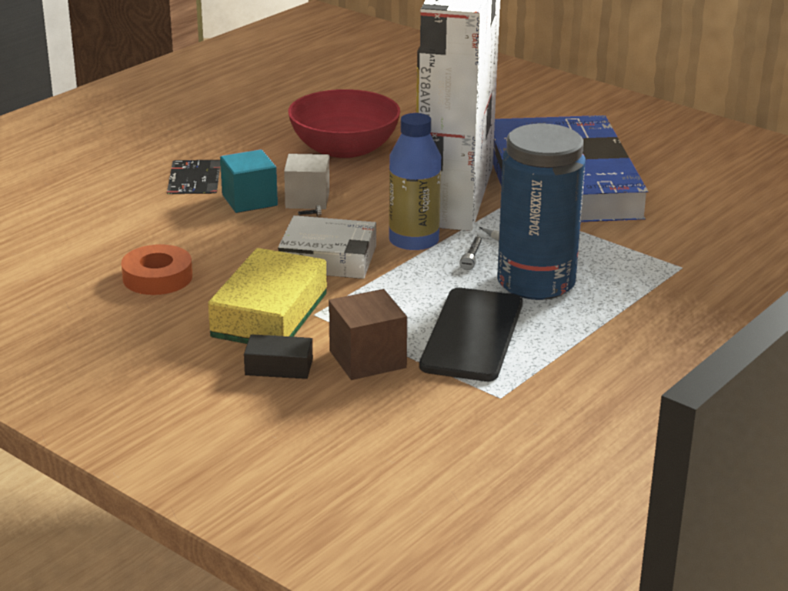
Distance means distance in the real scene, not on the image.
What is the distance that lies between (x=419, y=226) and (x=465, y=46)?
0.602 feet

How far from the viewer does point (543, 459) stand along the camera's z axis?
120.8cm

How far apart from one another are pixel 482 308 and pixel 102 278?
371 millimetres

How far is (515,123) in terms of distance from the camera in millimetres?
1712

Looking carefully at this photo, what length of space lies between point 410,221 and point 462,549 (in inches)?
18.48

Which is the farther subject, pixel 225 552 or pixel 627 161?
pixel 627 161

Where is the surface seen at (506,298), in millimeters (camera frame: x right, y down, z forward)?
(106, 3, 1414)

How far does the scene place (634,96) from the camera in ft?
6.14

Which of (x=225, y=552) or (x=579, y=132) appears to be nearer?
(x=225, y=552)

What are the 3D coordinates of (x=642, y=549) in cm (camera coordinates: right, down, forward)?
(18.3, 18.8, 111.2)

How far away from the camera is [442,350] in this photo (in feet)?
4.38

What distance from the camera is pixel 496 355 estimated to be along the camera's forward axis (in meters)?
1.33

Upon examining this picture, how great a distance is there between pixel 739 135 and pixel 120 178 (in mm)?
718

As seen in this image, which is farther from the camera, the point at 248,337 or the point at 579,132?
the point at 579,132

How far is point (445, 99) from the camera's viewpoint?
1.49 meters

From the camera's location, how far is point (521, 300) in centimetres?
141.3

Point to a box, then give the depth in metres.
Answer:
[460,99], 1.482 metres

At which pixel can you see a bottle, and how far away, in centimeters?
(415, 185), 148.0 centimeters

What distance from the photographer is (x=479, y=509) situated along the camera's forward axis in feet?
3.78
